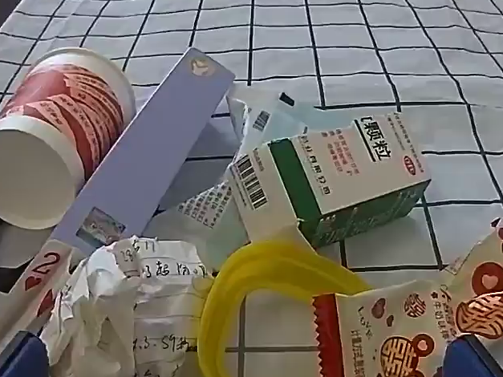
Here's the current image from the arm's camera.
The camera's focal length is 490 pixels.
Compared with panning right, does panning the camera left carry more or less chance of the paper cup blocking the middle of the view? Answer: More
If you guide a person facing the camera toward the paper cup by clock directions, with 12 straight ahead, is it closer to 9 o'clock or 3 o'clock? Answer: 3 o'clock
